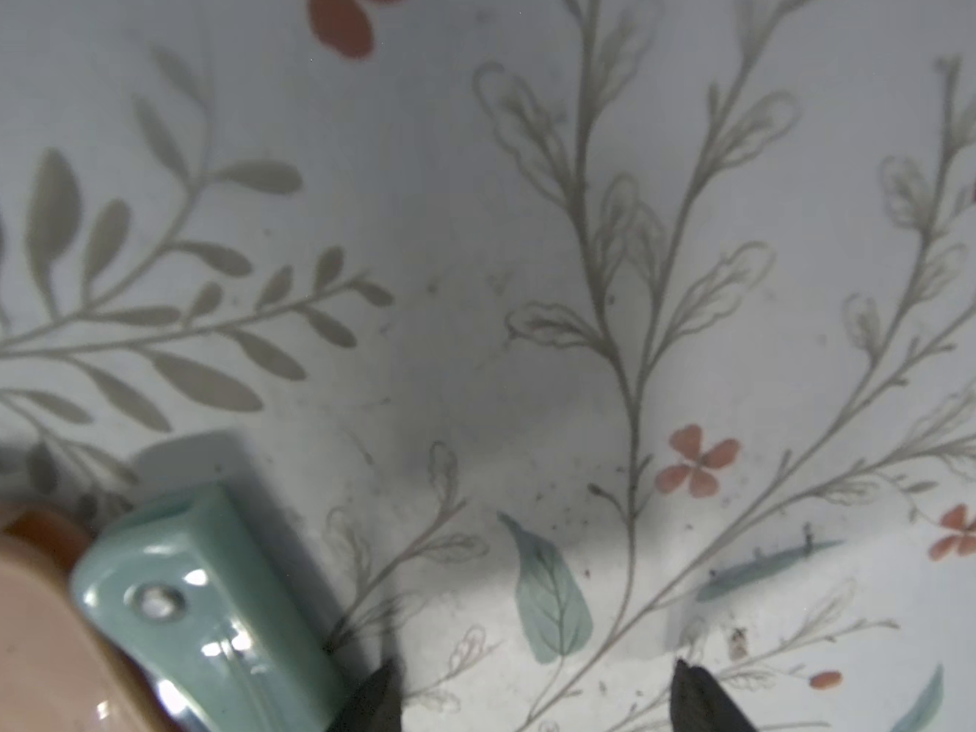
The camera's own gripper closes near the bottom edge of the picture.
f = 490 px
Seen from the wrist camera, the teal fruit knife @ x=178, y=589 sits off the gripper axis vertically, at 0.034 m up.
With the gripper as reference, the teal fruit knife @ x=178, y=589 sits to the left.
